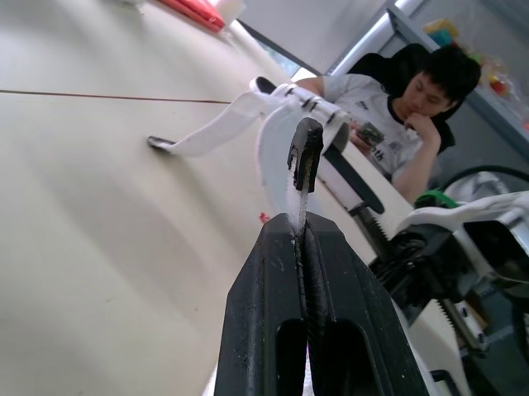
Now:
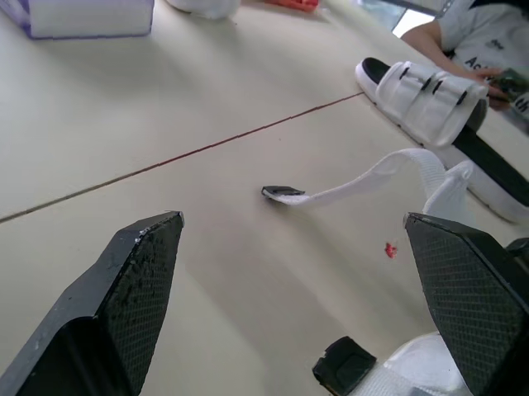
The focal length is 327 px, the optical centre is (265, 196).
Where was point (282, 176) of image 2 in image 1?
[171, 139]
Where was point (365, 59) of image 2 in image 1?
[259, 77]
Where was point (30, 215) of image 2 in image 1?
out of view
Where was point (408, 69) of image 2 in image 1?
[292, 89]
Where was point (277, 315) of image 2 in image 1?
[152, 240]
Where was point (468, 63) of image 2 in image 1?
hidden
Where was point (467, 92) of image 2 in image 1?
[335, 114]
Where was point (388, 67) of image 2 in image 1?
[276, 87]
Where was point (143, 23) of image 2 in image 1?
out of view
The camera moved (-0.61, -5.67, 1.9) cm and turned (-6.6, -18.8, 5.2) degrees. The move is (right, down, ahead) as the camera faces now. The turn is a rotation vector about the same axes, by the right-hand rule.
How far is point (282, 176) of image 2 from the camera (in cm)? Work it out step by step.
Match in image 1: (171, 139)
Lens distortion: small
Without the rotation = (171, 139) rotated by (6.6, 18.8, -5.2) degrees = (273, 106)
Shift in y = 106 - 176 = -70 px
Pixels from centre = 106 - 196 = -90 px
Depth = (focal length × move down - pixels from centre × move ahead) / shift = (327 × (-5.67) - (-90) × 1.9) / (-70) = (-1854.09 - (-171)) / (-70) = -1683.09 / (-70) = 24.0 cm
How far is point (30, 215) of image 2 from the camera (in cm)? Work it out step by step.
Match in image 1: out of view, so can't triangulate
Estimated depth ≈ 14.9 cm
